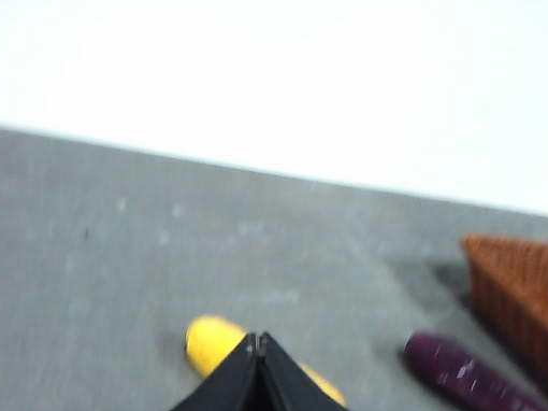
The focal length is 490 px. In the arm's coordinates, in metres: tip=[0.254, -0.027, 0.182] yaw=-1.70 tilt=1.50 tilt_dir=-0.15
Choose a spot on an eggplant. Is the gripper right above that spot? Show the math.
Eggplant: pixel (491, 395)
Going straight down, the gripper lands: below the picture
Offset right in the picture ~ 0.210 m
Offset up in the picture ~ 0.178 m
Picture right, in the arm's axes = (cos(yaw), sin(yaw)) = (cos(-1.70), sin(-1.70)) = (-0.129, -0.992)
Picture up, in the arm's axes = (-sin(yaw), cos(yaw)) = (0.992, -0.129)
Move = offset right * picture right + offset up * picture up = 0.210 * (-0.129, -0.992) + 0.178 * (0.992, -0.129) = (0.149, -0.231) m
New position = tip + move = (0.254, -0.027) + (0.149, -0.231) = (0.403, -0.258) m
Distance to move = sqrt(0.149**2 + (-0.231)**2) = 0.275 m
Lined up (within 0.02 m)? 0.275 >= 0.02, so no
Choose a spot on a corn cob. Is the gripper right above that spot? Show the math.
Corn cob: pixel (213, 341)
Going straight down, the gripper lands: below the picture
Offset right in the picture ~ -0.002 m
Offset up in the picture ~ 0.177 m
Picture right, in the arm's axes = (cos(yaw), sin(yaw)) = (cos(-1.70), sin(-1.70)) = (-0.129, -0.992)
Picture up, in the arm's axes = (-sin(yaw), cos(yaw)) = (0.992, -0.129)
Move = offset right * picture right + offset up * picture up = -0.002 * (-0.129, -0.992) + 0.177 * (0.992, -0.129) = (0.176, -0.021) m
New position = tip + move = (0.254, -0.027) + (0.176, -0.021) = (0.430, -0.048) m
Distance to move = sqrt(0.176**2 + (-0.021)**2) = 0.177 m
Lined up (within 0.02 m)? 0.177 >= 0.02, so no
